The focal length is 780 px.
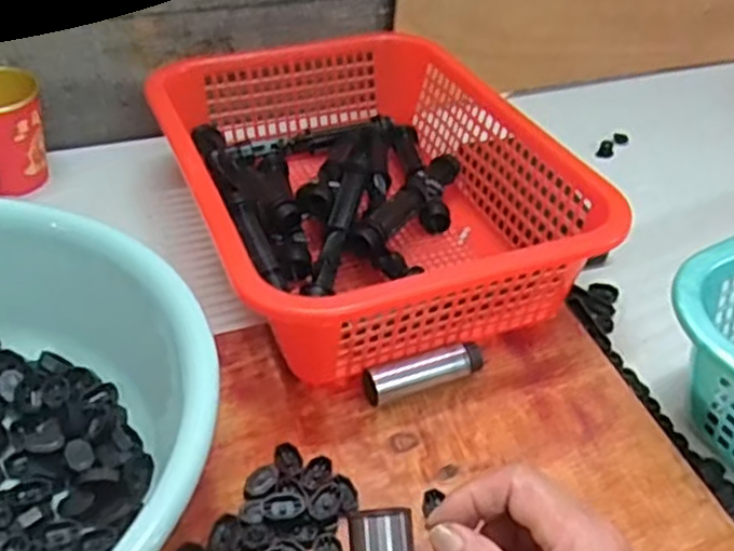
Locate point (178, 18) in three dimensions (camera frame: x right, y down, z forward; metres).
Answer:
(-0.157, -0.213, 0.651)

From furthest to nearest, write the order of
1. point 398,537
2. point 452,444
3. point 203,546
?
point 452,444 > point 203,546 > point 398,537

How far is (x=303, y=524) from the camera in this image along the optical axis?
1.338 feet

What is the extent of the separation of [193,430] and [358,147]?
37.1 centimetres

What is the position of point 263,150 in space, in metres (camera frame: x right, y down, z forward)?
(-0.087, -0.105, 0.660)

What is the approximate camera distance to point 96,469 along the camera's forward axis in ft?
1.36

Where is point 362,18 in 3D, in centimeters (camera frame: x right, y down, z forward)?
(-0.4, -23.4, 71.1)

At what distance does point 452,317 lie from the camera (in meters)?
0.48

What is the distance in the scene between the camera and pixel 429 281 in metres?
0.45

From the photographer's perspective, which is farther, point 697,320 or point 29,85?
point 29,85

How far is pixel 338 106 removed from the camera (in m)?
0.70

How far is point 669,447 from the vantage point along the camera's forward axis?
465 mm

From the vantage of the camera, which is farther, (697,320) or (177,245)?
(177,245)

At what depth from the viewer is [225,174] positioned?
0.61 metres

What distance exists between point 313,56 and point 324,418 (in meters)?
0.35

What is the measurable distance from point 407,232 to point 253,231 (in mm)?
126

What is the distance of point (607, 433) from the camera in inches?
18.53

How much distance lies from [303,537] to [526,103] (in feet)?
1.80

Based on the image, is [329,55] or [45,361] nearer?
[45,361]

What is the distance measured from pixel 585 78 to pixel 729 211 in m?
0.23

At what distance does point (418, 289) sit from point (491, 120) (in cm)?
20.6

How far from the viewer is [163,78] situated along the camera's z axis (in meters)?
0.60

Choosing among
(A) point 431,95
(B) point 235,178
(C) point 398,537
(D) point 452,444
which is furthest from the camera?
(A) point 431,95
